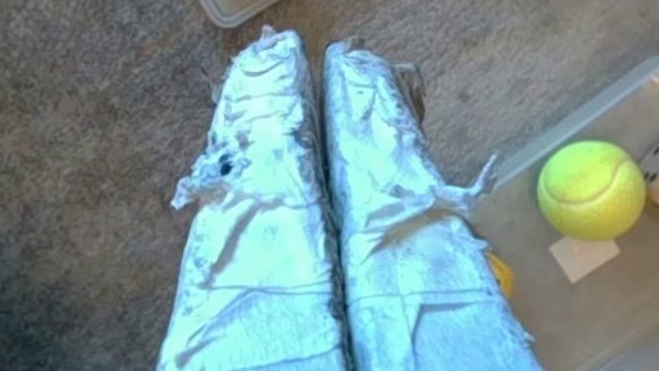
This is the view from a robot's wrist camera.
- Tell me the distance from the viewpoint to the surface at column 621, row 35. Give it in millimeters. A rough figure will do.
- 590 mm
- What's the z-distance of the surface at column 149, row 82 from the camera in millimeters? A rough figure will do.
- 565 mm
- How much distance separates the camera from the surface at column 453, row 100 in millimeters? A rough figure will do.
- 584 mm
